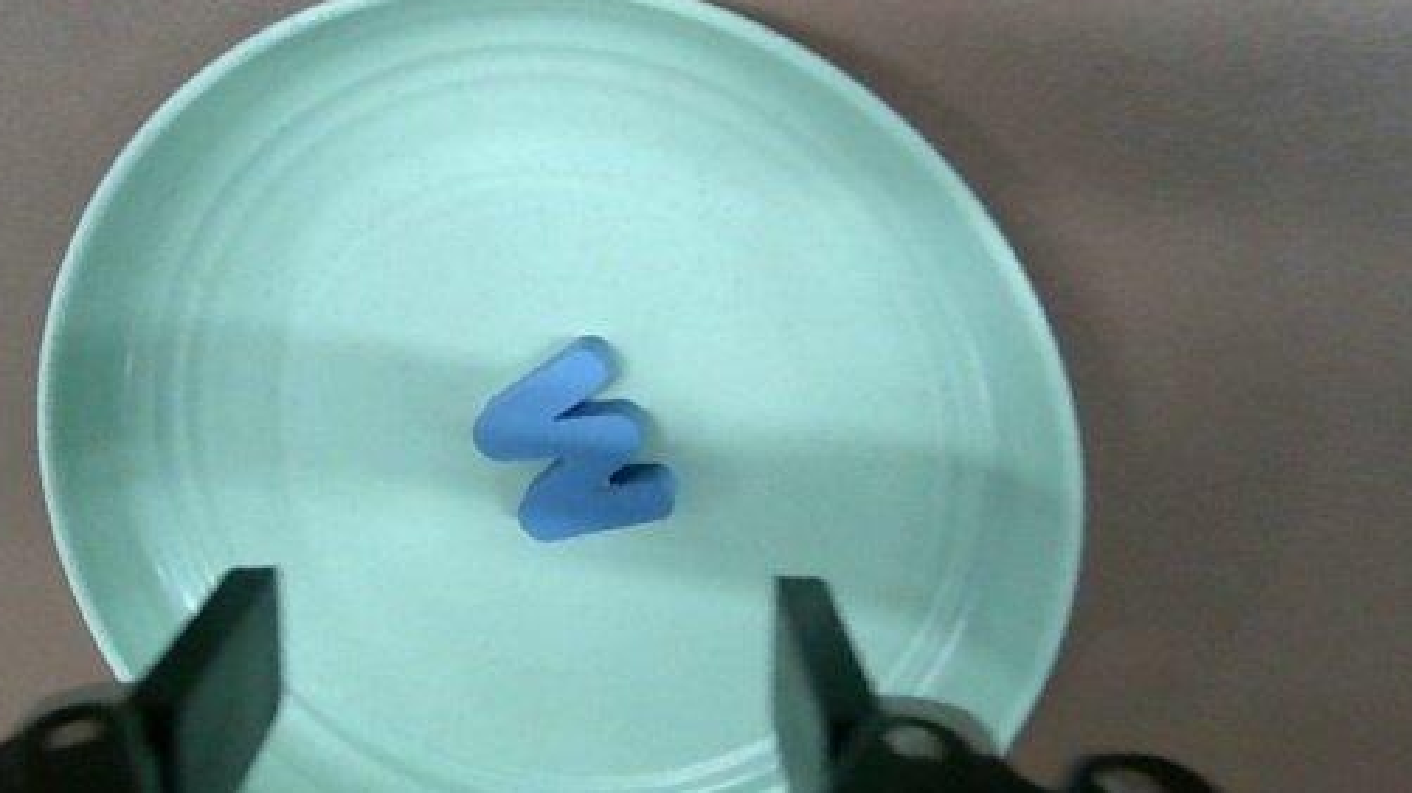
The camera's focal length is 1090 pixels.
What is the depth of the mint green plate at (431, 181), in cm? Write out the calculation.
Physical span ≈ 19.7 cm
Edge pixels: (40, 435), (1075, 435)
Span in the image = 1075 − 40 = 1035 px
Distance = focal length × physical span ÷ span in the image = 1090 × 19.7 ÷ 1035 = 20.7 cm
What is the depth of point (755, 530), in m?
0.222
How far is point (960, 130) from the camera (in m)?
0.203
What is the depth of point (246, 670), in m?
0.140
